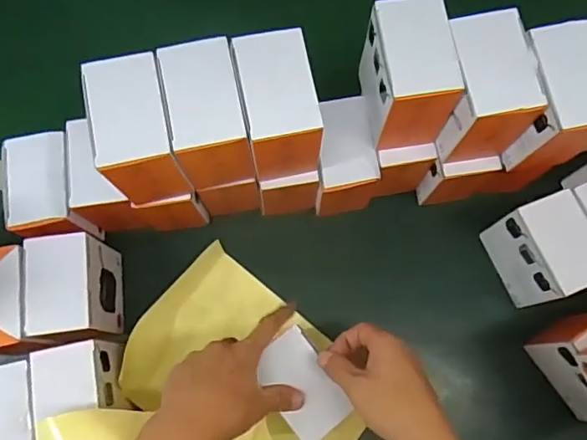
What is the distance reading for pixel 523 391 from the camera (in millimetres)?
613

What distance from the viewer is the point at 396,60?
1.513 ft

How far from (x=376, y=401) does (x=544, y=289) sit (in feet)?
0.794

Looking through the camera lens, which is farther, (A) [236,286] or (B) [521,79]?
(A) [236,286]

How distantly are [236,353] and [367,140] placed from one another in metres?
0.256

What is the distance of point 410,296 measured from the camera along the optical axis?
643 mm

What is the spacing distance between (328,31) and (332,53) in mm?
40

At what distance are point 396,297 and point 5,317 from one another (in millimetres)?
428

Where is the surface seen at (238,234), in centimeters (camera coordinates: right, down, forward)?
(-6.8, 1.8, 65.9)

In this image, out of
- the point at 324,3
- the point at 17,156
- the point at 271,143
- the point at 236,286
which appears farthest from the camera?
the point at 324,3

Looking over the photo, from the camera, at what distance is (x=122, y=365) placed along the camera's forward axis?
554mm

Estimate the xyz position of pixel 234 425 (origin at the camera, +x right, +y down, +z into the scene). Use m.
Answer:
(-0.047, 0.163, 0.420)

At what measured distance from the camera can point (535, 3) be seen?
1.316 m

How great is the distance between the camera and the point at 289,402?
0.488 meters

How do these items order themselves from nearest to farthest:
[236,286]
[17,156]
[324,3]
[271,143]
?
[271,143] < [17,156] < [236,286] < [324,3]

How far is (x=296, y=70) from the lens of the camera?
0.457 m

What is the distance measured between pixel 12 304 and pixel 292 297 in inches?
11.86

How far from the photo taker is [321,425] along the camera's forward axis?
49.1 cm

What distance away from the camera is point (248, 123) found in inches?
17.58

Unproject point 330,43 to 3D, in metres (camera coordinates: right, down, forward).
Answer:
(0.069, -0.328, 0.986)

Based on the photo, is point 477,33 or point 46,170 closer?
point 477,33

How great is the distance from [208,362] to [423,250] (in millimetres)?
319

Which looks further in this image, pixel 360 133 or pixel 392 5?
pixel 360 133
